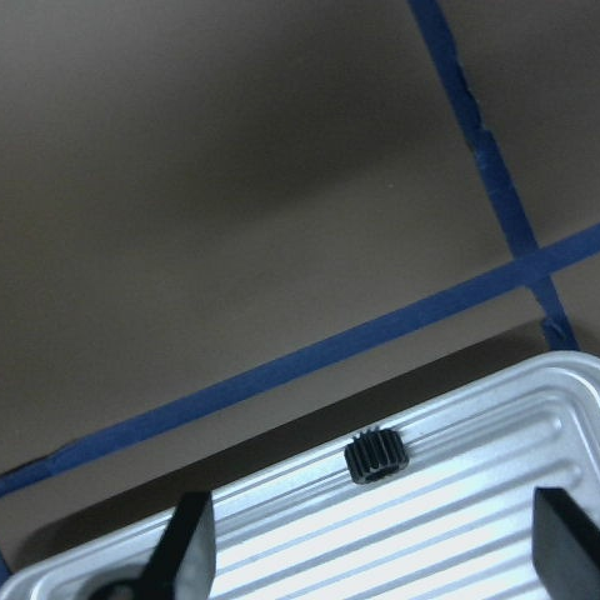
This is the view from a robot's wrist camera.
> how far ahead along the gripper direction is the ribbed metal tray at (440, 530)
Approximately 6.0cm.
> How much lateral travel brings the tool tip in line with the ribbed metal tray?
Right 3.1cm.
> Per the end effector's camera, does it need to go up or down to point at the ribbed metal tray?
Down.
